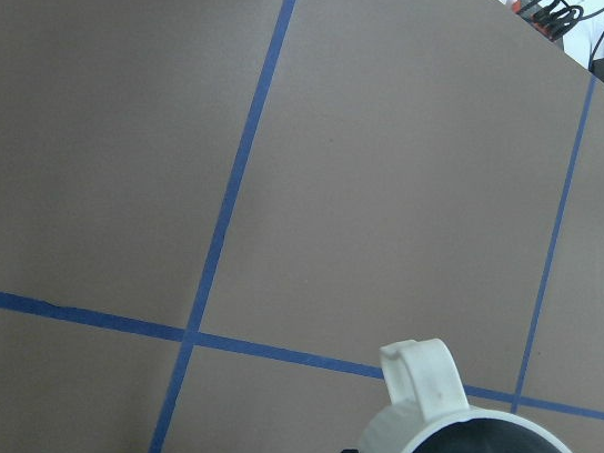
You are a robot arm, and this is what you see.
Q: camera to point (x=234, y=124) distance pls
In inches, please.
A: Roughly 15.7 in.
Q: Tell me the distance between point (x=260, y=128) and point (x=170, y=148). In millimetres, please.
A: Looks like 74 mm.
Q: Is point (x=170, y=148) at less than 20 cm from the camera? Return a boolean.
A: False
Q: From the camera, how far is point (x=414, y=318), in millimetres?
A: Around 498 mm.
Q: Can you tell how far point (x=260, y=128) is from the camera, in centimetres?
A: It's 40.9 cm away.
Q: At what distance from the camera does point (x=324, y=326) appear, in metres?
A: Somewhere near 0.447 m.
